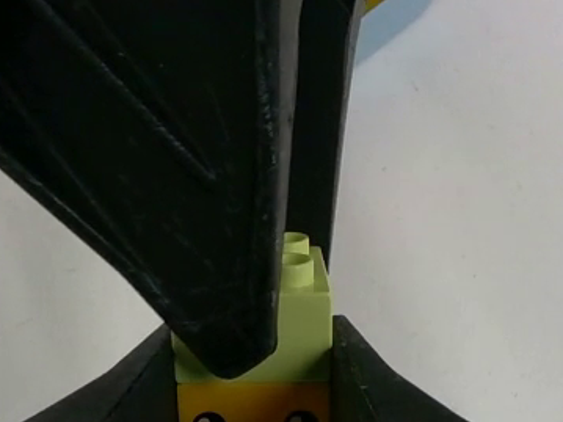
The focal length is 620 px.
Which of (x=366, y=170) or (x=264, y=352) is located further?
(x=366, y=170)

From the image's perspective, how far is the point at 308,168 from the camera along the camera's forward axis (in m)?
0.150

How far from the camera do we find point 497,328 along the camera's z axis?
1.325 ft

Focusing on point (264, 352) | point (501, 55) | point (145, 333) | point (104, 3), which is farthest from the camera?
point (501, 55)

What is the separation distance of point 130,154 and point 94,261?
0.287 metres

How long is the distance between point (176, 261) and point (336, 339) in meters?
0.038

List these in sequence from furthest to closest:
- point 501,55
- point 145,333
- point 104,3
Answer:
point 501,55
point 145,333
point 104,3

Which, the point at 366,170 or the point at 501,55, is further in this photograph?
the point at 501,55

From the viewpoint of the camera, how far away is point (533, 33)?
0.533m

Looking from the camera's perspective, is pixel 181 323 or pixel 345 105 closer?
pixel 181 323

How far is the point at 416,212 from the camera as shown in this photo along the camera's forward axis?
430mm

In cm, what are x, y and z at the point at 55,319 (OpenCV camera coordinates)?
(-12.9, 6.2, 35.0)

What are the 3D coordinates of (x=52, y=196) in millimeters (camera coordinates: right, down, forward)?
(-37, -2, 100)

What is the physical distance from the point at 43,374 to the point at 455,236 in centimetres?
27.8

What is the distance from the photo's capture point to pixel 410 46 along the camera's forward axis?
49.7 cm

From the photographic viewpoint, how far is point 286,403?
124 mm

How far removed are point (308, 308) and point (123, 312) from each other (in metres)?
0.261

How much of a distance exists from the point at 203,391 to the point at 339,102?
7.2 cm

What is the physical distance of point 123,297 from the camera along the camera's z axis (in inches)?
14.30

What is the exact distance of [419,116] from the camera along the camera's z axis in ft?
1.535

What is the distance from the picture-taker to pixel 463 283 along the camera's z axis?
16.28 inches

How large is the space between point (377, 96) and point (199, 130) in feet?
1.266

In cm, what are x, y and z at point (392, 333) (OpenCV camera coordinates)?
(7.0, 7.7, 38.7)
